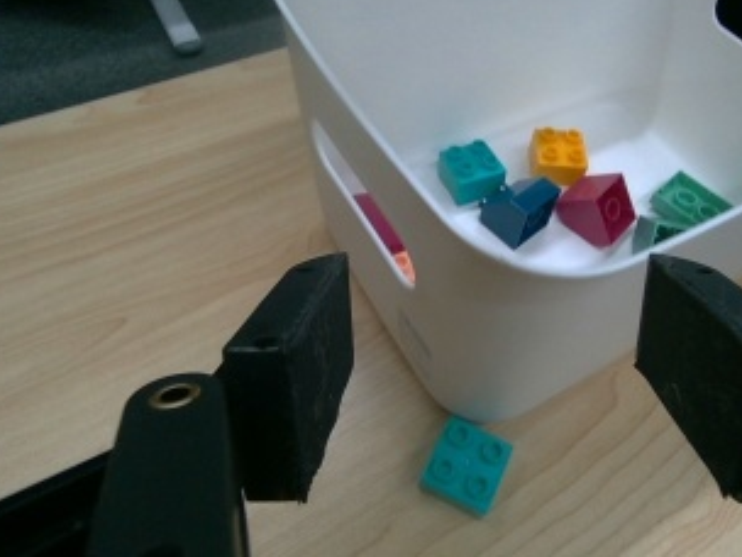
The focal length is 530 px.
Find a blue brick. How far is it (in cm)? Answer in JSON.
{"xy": [464, 472], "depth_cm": 22.6}
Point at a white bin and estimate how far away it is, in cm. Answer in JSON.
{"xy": [452, 57], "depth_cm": 29.2}
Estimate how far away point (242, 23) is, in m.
1.479
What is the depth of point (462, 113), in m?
0.328
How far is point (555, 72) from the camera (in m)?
0.347
